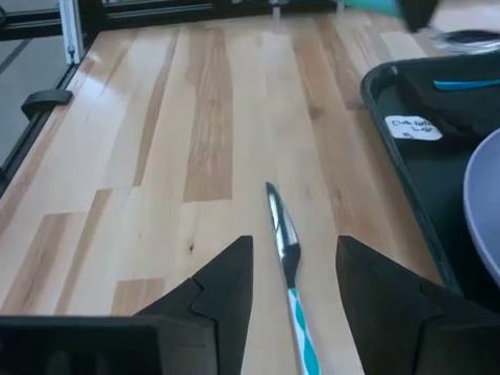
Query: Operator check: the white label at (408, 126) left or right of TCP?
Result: right
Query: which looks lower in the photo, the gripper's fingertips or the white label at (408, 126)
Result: the gripper's fingertips
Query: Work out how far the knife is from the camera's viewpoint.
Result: 27.4 centimetres
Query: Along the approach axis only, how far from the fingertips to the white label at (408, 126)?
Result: 23.6 centimetres
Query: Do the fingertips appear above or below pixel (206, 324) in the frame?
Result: above
